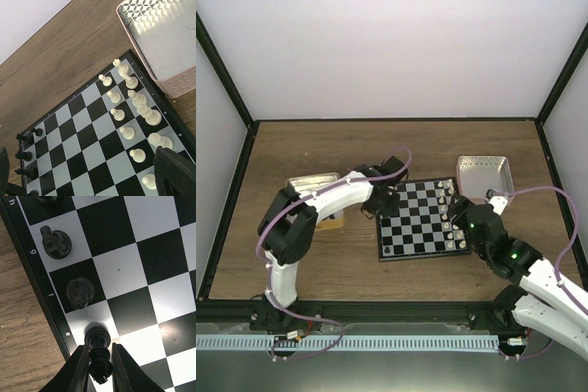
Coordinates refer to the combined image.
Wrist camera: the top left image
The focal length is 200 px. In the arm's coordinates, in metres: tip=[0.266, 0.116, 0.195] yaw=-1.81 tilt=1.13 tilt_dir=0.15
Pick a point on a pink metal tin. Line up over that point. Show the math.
Pink metal tin: pixel (180, 28)
Spot straight below the gripper: (184, 188)
Gap right in the image: about 0.050 m (measured in the arm's xy plane; from this camera angle, the point appears left of the landing spot)
Gap up in the image: about 0.210 m
Image right, in the arm's axes = (cos(yaw), sin(yaw)) = (cos(-1.81), sin(-1.81)) = (-0.237, -0.972)
Image up, in the arm's axes = (-sin(yaw), cos(yaw)) = (0.972, -0.237)
Move = gap right * image right + gap up * image up = 0.050 * (-0.237, -0.972) + 0.210 * (0.972, -0.237) = (0.192, -0.098) m
Target = tip + move = (0.266, 0.116) + (0.192, -0.098) = (0.458, 0.018) m
Length of the move = sqrt(0.192^2 + (-0.098)^2) = 0.216 m
Lined up to begin with (within 0.02 m)? 0.216 >= 0.02, so no
